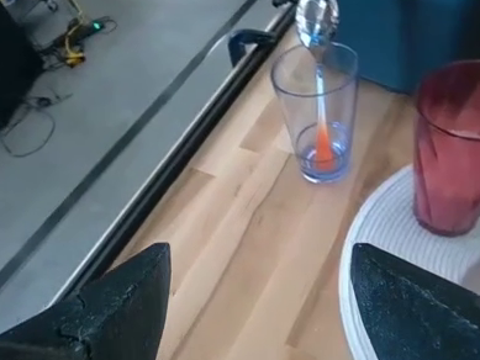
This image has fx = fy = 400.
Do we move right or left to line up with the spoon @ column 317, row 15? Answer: right
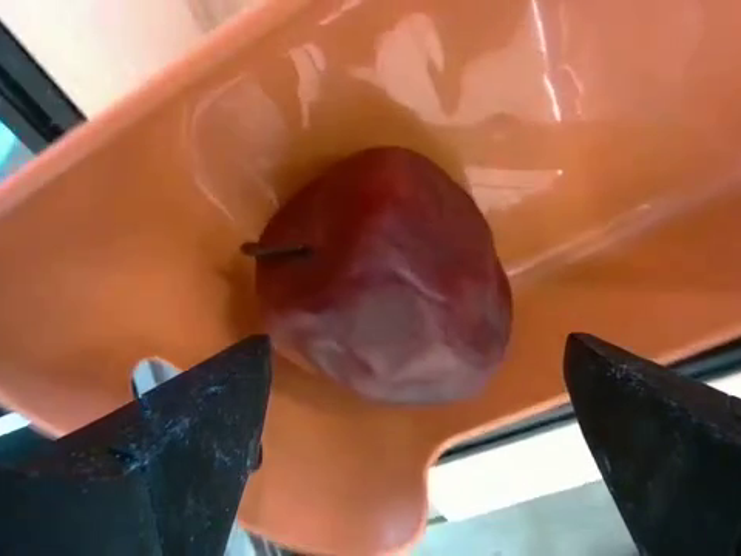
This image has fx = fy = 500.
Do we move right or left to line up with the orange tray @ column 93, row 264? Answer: left
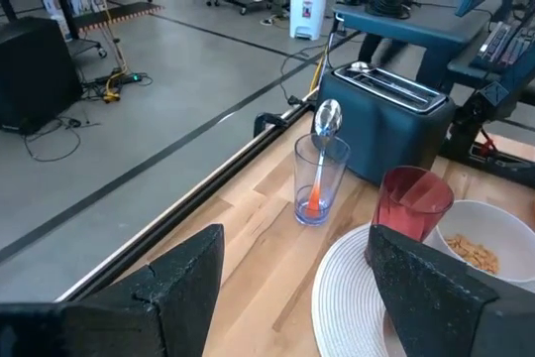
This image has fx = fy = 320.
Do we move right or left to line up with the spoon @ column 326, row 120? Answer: right
